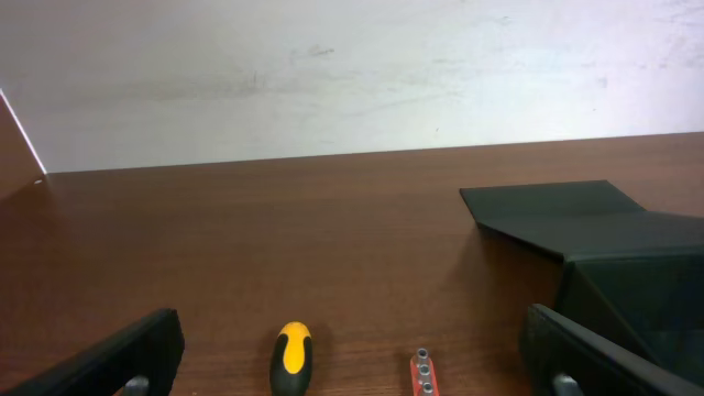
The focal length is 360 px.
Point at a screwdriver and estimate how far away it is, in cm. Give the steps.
Pixel: (292, 358)
Edges: (272, 358), (311, 358)
Apparent span = 311 - 272 = 39 px
True span ≈ 2.7 cm
Distance from the camera = focal length * true span / apparent span = 360 * 2.7 / 39 = 24.9 cm
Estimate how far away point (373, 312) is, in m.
0.32
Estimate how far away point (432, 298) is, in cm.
32.6
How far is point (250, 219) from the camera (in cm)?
45.8
